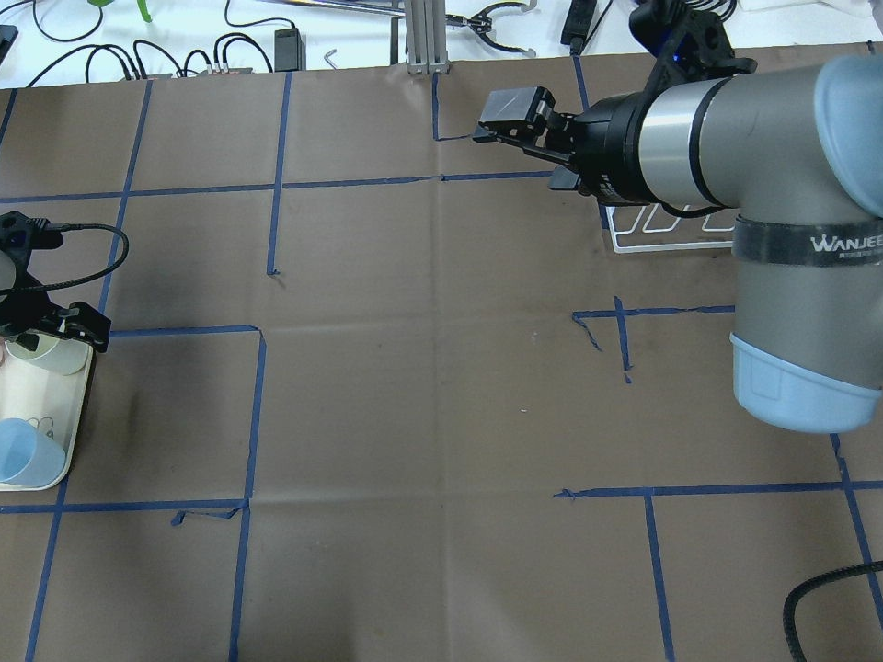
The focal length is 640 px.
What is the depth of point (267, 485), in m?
0.804
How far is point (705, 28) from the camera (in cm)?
42.4
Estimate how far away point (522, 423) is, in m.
0.822
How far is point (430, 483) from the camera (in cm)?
79.6
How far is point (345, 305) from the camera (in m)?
0.901
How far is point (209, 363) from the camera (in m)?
0.876
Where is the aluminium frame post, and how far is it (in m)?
(427, 53), 1.029 m
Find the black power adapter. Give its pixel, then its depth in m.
(290, 44), 1.216 m
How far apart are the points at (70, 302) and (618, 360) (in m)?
0.779
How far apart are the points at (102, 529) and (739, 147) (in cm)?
80.3
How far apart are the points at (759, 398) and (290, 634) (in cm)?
59.2
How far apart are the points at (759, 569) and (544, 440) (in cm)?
28.0
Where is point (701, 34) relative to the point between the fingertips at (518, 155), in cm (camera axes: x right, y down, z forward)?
9.9, -4.0, -14.5
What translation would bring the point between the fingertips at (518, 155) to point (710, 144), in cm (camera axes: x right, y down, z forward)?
7.6, 5.2, -21.2
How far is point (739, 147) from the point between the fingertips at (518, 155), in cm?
24.9
